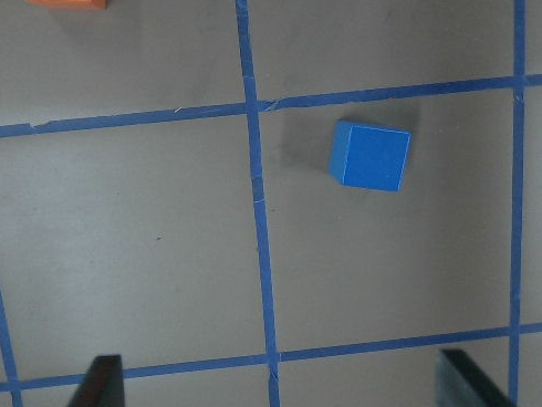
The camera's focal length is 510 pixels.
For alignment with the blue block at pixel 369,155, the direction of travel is right.
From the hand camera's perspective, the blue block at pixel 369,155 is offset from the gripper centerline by 4.8 cm up.
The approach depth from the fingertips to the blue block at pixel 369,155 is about 25.6 cm.
